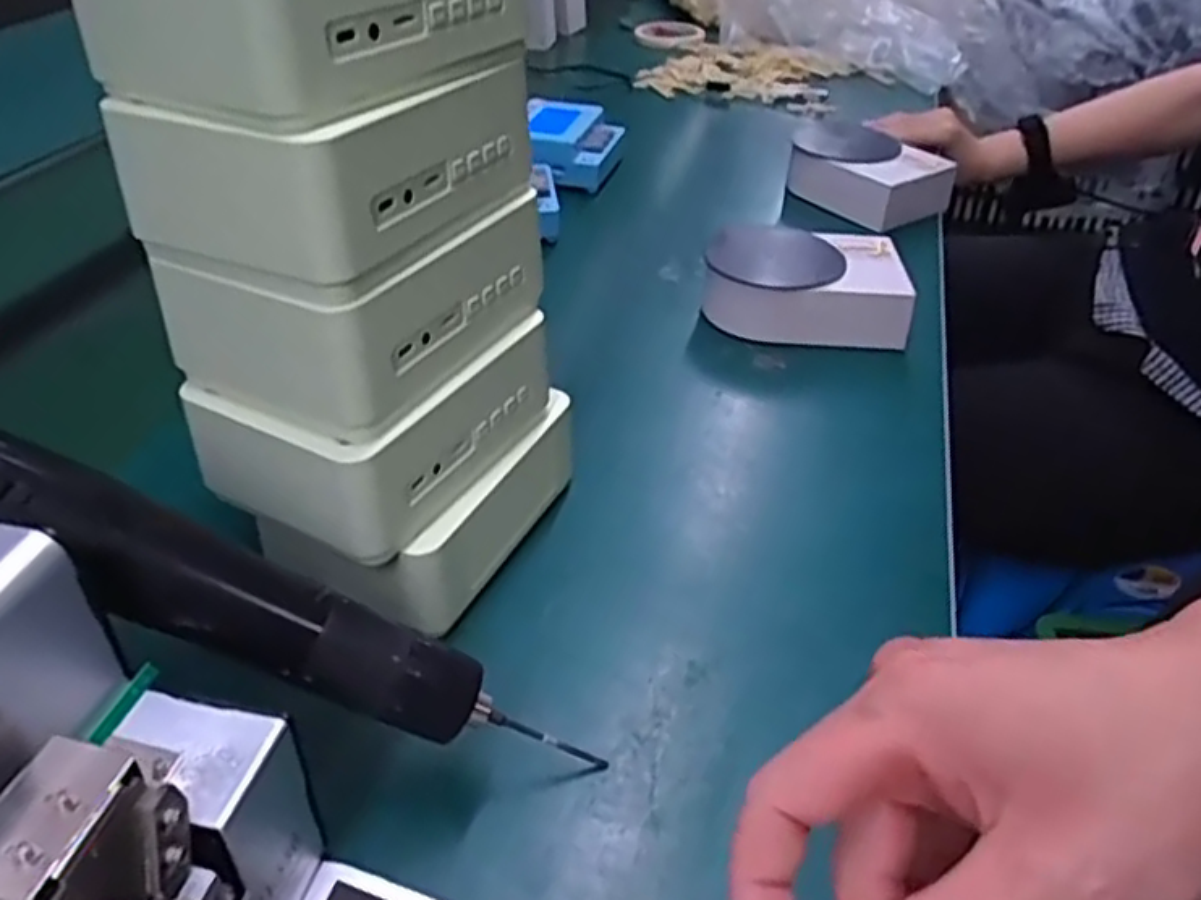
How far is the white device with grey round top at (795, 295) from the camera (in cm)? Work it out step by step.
Endpoints: (705, 279), (915, 295)
True size ≈ 15.1 cm
Apparent size = sqrt((915 - 705)^2 + (295 - 279)^2) = 211 px
Focal length ≈ 930 px
Distance = focal length * true size / apparent size = 930 * 15.1 / 211 = 66.6 cm
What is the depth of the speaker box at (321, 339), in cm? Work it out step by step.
Endpoints: (169, 349), (542, 289)
True size ≈ 16.3 cm
Apparent size = sqrt((542 - 169)^2 + (349 - 289)^2) = 378 px
Distance = focal length * true size / apparent size = 930 * 16.3 / 378 = 40.1 cm
